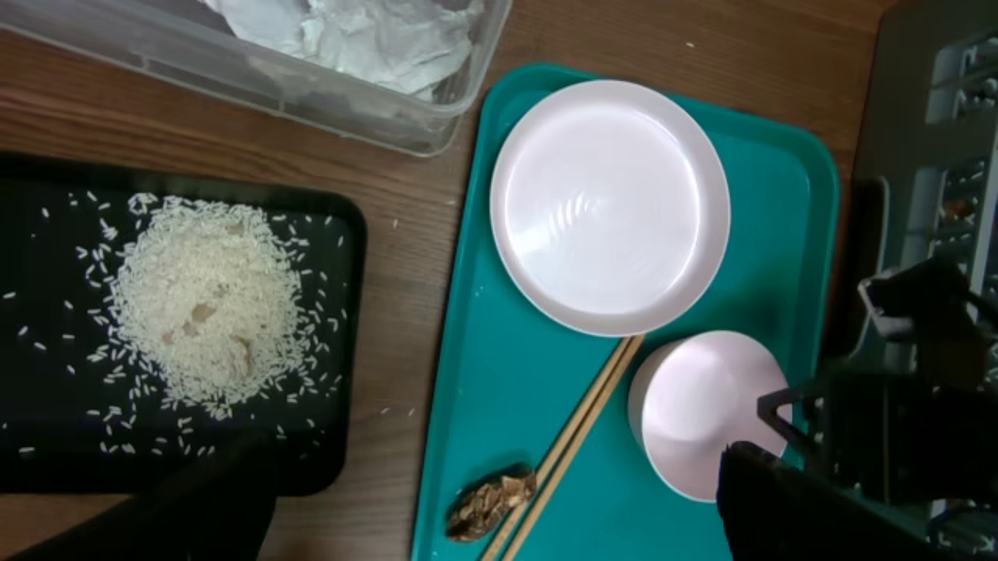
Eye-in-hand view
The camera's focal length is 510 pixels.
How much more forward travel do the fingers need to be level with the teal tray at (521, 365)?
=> Looks like 23.6 centimetres.
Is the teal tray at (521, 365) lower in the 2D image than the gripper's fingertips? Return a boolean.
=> False.
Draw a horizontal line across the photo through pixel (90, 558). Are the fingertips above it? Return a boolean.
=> True.
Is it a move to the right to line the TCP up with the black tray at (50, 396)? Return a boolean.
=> False
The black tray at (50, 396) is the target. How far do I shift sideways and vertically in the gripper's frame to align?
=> Move 27.7 centimetres left and 12.7 centimetres down.
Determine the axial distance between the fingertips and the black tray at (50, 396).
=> That'd be 17.5 centimetres.
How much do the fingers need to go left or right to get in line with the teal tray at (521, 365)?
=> 1.6 centimetres right or so.
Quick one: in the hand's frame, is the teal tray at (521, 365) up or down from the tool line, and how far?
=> Go 14.7 centimetres down.
